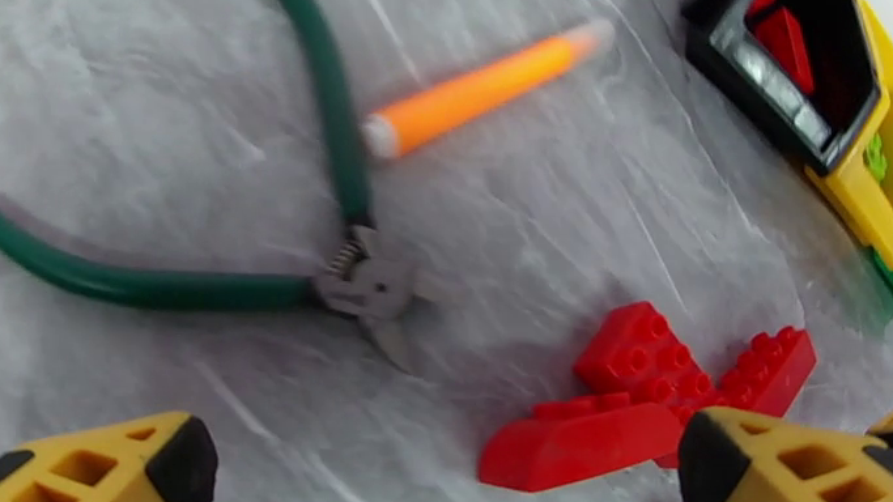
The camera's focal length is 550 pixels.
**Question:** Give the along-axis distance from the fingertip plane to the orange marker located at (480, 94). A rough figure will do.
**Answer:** Looks like 13cm.

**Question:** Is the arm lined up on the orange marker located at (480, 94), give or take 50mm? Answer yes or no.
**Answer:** Yes

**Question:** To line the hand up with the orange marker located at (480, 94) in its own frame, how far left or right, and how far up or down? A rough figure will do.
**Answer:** Move 1cm to the right and 2cm up.

